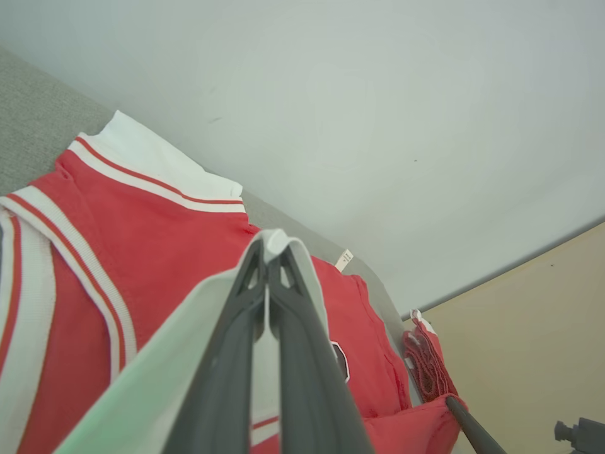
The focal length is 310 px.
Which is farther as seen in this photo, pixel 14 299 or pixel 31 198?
pixel 31 198

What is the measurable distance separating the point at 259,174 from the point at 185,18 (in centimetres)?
26.9

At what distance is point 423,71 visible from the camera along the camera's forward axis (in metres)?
0.520

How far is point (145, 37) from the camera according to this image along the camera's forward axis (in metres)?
0.363

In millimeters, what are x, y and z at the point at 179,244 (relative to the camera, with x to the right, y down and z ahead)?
(-100, 14, 239)

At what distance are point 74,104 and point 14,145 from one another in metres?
0.107

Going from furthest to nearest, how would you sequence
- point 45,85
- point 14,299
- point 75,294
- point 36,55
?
point 36,55
point 45,85
point 75,294
point 14,299

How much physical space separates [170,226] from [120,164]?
0.064m

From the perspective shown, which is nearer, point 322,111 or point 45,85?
point 45,85

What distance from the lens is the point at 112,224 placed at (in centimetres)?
19.7

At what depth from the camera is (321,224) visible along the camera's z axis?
2.377ft

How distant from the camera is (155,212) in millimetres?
240

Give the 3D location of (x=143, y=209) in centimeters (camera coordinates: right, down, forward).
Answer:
(-12.6, -1.5, 23.0)

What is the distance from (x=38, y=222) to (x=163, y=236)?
0.287 feet

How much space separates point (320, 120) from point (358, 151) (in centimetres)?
10.7

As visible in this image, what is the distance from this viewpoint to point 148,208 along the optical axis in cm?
23.5

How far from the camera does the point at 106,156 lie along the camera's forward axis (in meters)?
0.229

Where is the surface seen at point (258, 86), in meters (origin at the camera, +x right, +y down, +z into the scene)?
(-0.066, -0.208, 0.458)

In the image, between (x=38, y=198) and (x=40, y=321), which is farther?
(x=38, y=198)

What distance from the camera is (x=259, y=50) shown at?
42.4cm

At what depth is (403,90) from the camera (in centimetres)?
53.5

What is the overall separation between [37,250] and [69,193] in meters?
0.051

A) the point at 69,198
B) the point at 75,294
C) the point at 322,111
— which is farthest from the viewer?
the point at 322,111
